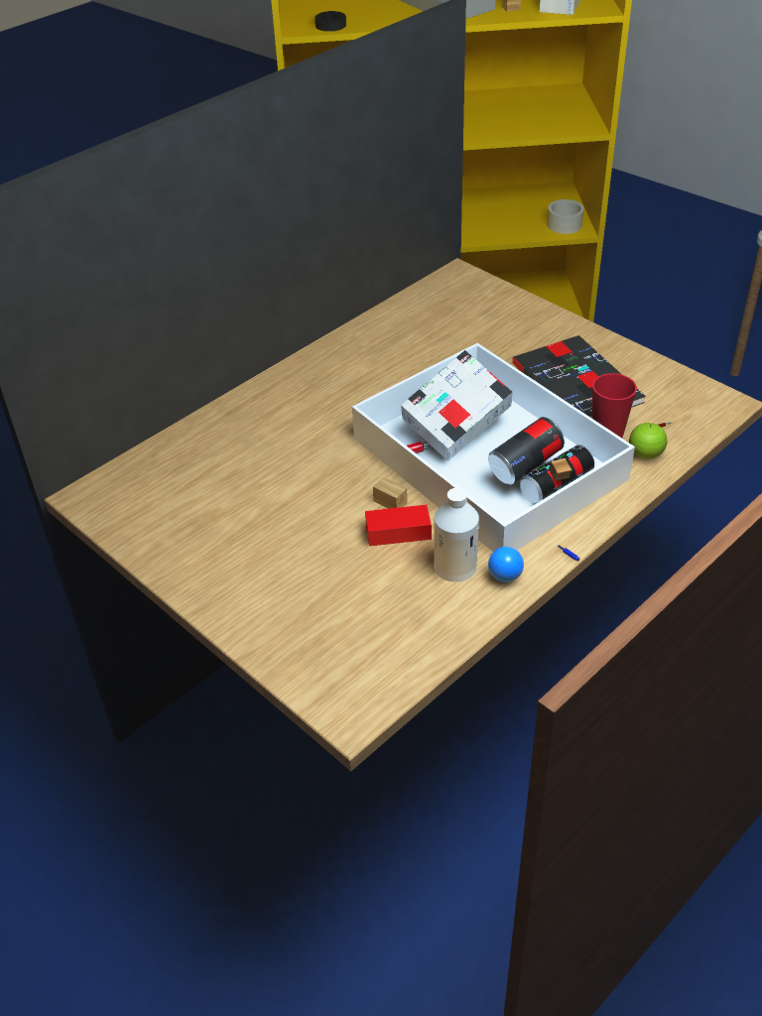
Is the box @ (456, 405) less than 4 feet from the camera? True or false? False
Could you estimate how far the block @ (560, 469) is from the camera? 6.1 feet
Based on this photo, what's the distance between the box @ (456, 405) and the block @ (560, 469)? 0.8 feet
Which one is farther, camera-wise: the surface at (119, 622) or the ball @ (506, 565)? The surface at (119, 622)
From this vantage point, how far off is the cup @ (613, 401)? 6.3 feet
am i right that the surface at (597, 415) is further from camera than the surface at (551, 213)
True or false? False
